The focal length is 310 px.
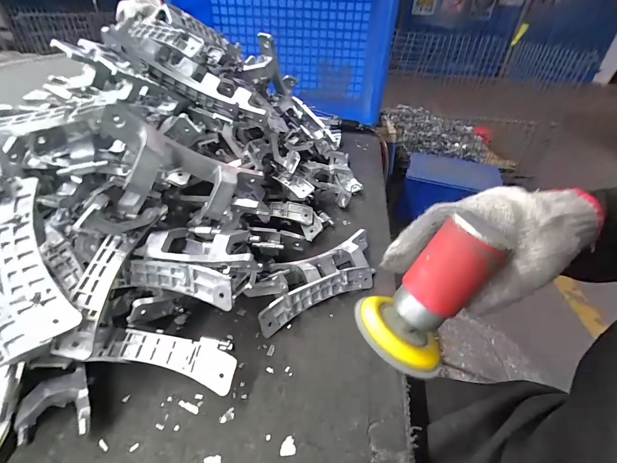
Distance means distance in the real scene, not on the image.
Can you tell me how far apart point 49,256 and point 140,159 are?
0.162 metres

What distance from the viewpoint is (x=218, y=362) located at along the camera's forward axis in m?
0.269

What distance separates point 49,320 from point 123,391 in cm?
10.5

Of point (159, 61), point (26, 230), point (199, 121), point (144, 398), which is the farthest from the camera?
point (199, 121)

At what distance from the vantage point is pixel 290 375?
30.2 cm

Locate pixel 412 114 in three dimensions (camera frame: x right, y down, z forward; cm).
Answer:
(84.9, -95.4, 250.1)

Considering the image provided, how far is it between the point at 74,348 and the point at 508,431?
1.389ft

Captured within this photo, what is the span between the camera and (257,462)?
0.244 meters

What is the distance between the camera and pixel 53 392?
0.814ft

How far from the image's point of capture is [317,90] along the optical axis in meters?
1.096

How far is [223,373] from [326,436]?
0.338 feet

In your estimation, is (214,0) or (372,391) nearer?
(372,391)

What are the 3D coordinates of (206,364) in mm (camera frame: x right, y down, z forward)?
(-89, 116, 268)

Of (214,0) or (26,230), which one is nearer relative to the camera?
(26,230)

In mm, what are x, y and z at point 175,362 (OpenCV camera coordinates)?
(-117, 115, 269)

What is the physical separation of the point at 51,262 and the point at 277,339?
245 mm

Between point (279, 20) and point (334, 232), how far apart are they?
2.701 ft

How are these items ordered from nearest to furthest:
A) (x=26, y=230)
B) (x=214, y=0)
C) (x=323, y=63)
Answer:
(x=26, y=230)
(x=214, y=0)
(x=323, y=63)

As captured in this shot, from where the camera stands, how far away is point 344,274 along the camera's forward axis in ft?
1.218

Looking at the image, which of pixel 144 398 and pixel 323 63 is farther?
pixel 323 63

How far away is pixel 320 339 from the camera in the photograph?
33.7 centimetres

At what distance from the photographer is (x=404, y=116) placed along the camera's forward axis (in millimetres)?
2432

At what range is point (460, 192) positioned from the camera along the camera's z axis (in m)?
1.855
